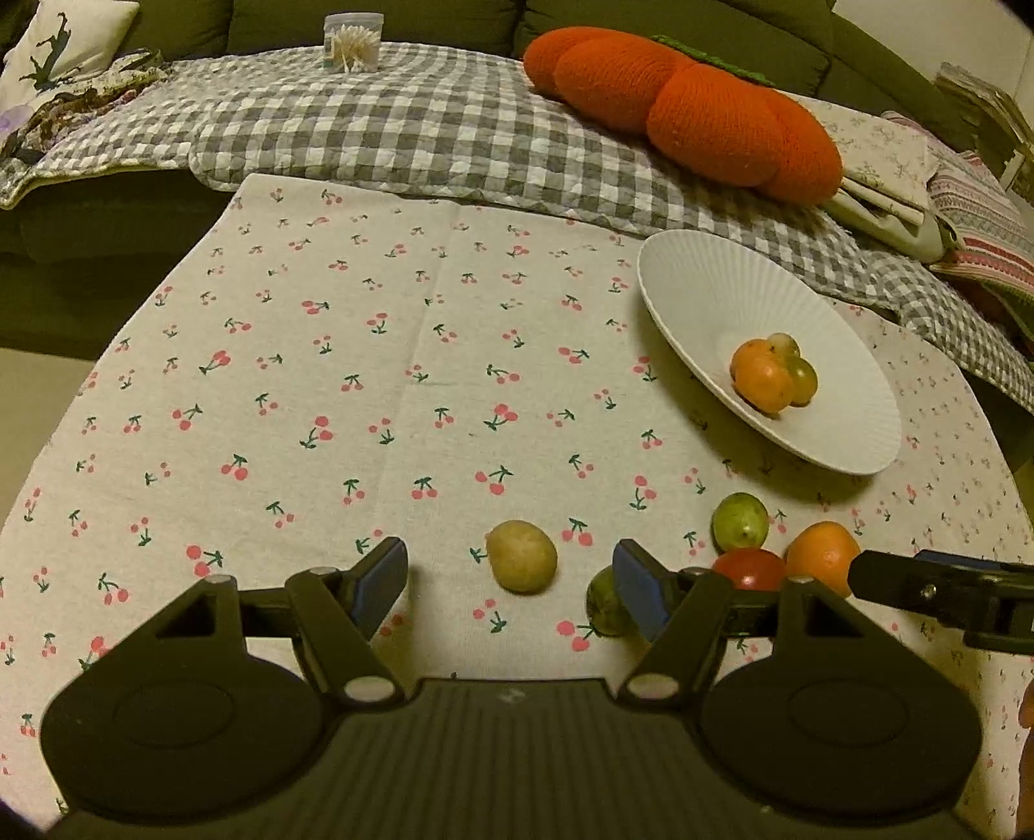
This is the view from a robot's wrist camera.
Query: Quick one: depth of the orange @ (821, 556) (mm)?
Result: 181 mm
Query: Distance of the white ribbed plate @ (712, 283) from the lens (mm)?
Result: 309 mm
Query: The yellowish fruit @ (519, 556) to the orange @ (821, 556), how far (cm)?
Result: 13.9 cm
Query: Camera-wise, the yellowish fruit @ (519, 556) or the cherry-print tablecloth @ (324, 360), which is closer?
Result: The yellowish fruit
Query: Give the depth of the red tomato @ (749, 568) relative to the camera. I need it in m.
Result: 0.166 m
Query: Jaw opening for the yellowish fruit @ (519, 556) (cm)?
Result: 2.5 cm
